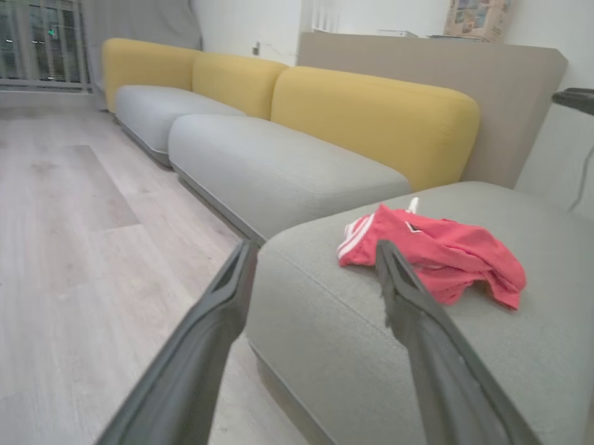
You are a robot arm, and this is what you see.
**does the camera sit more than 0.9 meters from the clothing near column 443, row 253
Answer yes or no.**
no

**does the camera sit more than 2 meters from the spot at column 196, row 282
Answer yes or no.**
no

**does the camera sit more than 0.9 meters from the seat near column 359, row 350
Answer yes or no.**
no

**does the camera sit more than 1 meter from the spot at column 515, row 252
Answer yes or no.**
no

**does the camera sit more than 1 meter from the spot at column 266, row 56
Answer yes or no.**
yes

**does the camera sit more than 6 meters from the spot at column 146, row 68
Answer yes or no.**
no

